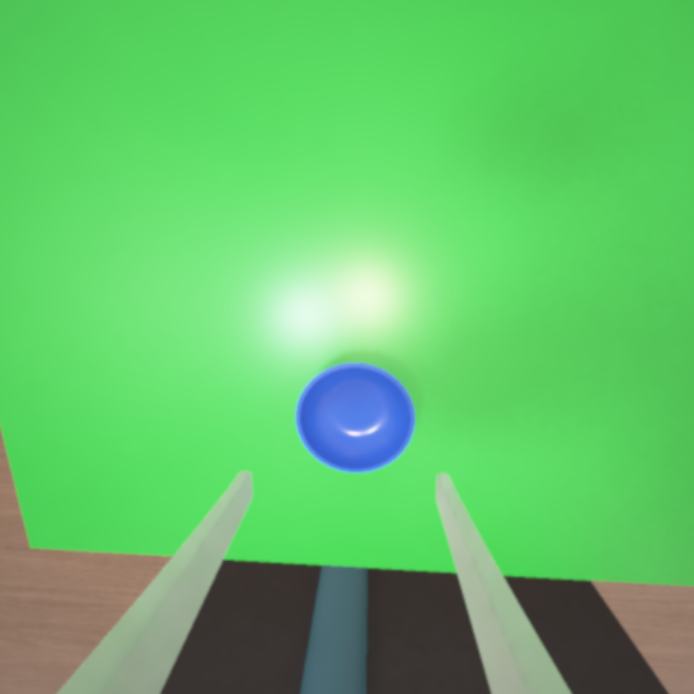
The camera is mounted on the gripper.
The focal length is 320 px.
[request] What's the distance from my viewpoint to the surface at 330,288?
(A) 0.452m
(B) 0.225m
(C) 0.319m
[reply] B
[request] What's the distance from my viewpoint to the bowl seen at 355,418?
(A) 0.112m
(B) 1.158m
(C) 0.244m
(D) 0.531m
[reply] C
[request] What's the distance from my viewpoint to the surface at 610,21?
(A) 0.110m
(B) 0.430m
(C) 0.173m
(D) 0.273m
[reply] C
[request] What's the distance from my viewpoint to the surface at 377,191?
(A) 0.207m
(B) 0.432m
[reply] A
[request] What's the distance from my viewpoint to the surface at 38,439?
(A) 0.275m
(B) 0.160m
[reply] A
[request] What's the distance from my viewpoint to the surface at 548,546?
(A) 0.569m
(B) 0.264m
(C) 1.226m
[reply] B
